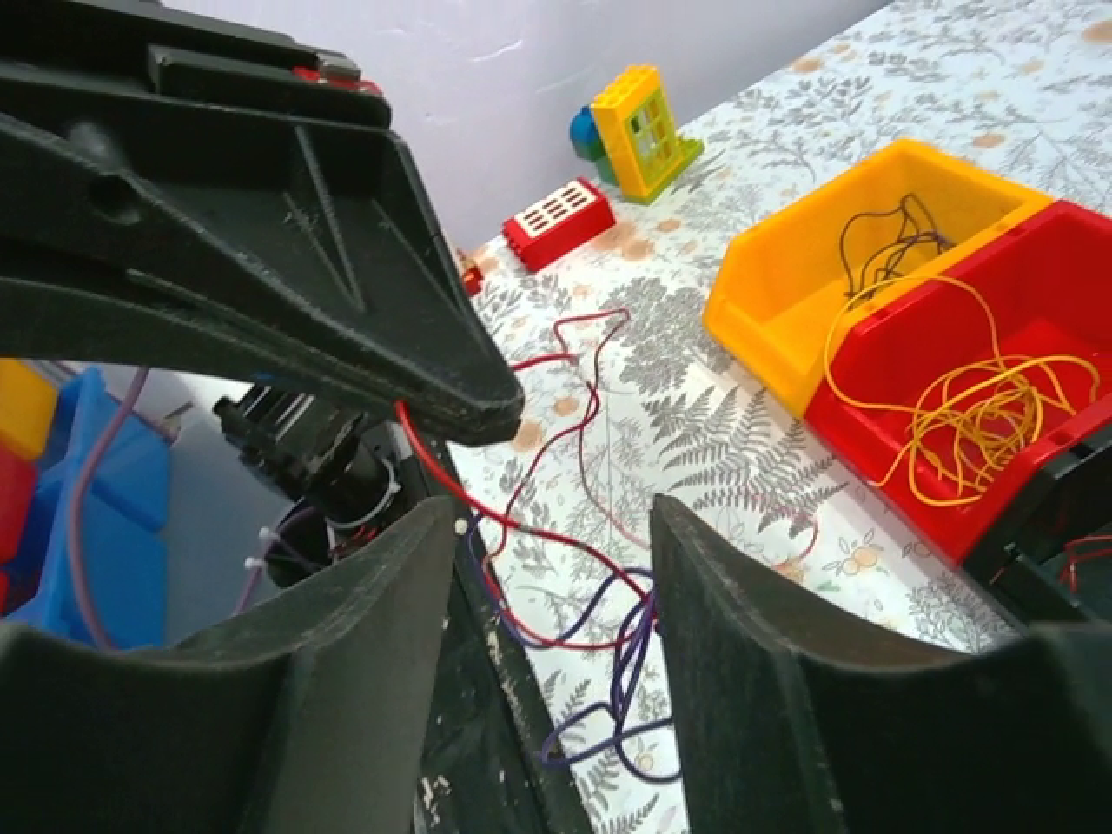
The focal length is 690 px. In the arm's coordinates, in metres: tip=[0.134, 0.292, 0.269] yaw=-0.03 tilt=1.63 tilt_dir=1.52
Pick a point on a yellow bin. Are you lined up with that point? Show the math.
Yellow bin: at (782, 285)
Where the gripper would land if lowered vertically: (550, 512)
Offset right in the image: about 0.089 m
Offset up in the image: about 0.325 m
Image right, in the arm's axes = (cos(yaw), sin(yaw)) = (cos(-0.03), sin(-0.03)) = (1.000, -0.030)
Image up, in the arm's axes = (-sin(yaw), cos(yaw)) = (0.030, 1.000)
Move = offset right * image right + offset up * image up = 0.089 * (1.000, -0.030) + 0.325 * (0.030, 1.000) = (0.099, 0.322) m
Target = tip + move = (0.134, 0.292) + (0.099, 0.322) = (0.233, 0.614) m
Length of the move = sqrt(0.099^2 + 0.322^2) = 0.337 m
Lined up (within 0.02 m)? 0.337 >= 0.02, so no
